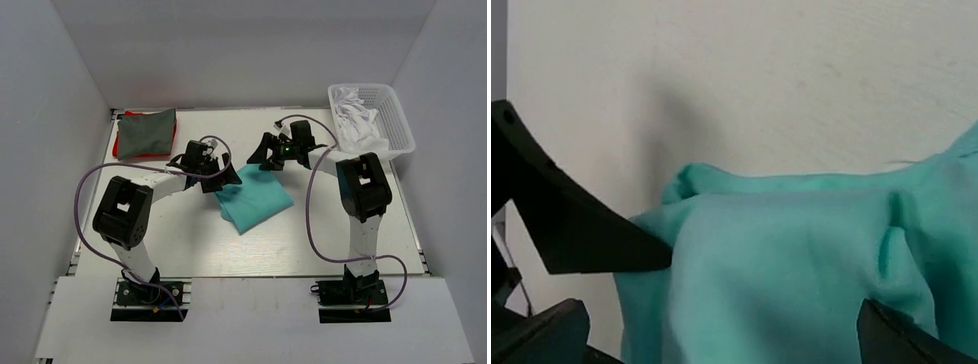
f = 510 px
**How much more forward travel do the fingers need to be level with the shirt at (809, 326) (cm)? Number only.**
1.4

**How far do the fingertips need to slide left or right to match up with the shirt at (809, 326) (cm)? Number only. Use signs: + is right.**
2.9

